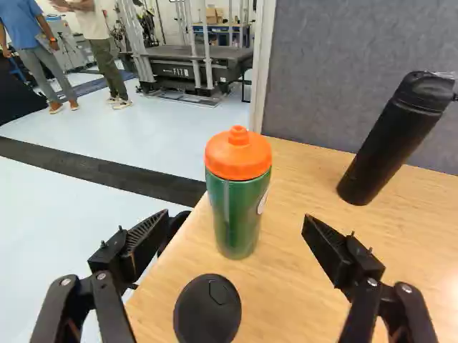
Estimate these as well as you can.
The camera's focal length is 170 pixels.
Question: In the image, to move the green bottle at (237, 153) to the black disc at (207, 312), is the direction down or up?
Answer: down

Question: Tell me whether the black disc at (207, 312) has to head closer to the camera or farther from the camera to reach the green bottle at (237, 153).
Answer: closer

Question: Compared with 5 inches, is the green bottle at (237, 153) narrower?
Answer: Yes

